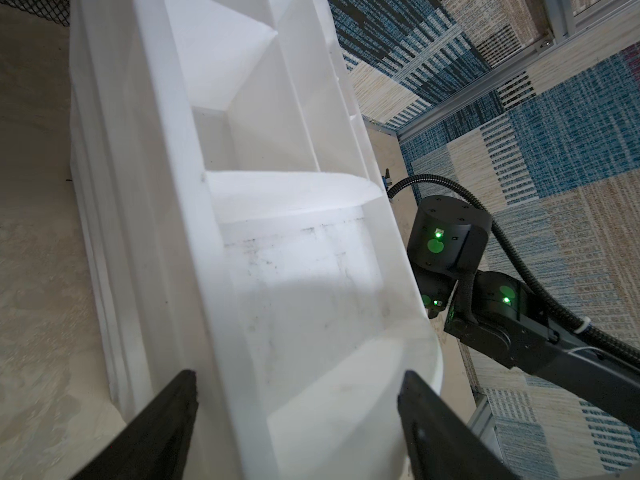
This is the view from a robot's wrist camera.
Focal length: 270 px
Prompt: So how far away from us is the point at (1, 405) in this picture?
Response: It's about 19.1 cm away.

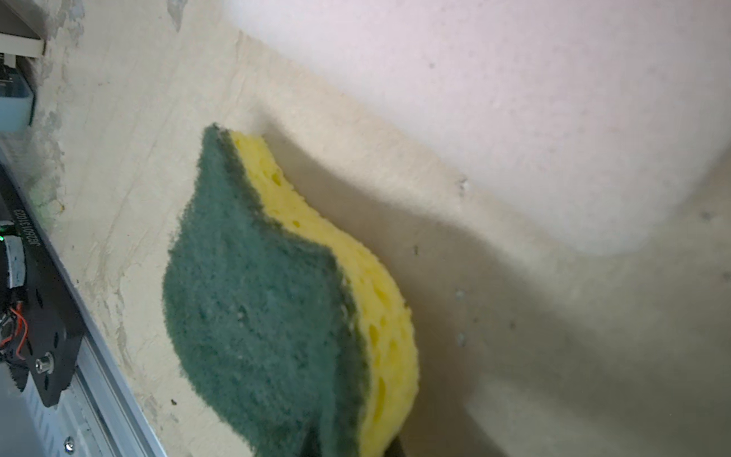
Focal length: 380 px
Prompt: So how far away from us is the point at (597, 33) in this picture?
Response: It's about 5.8 cm away.

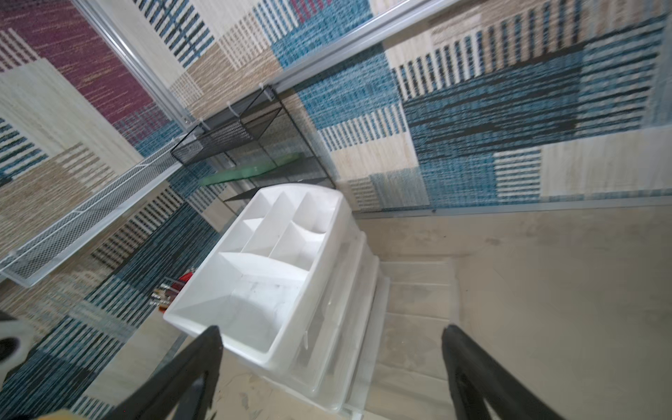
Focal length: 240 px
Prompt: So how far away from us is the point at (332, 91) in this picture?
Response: It's about 50.3 cm away.

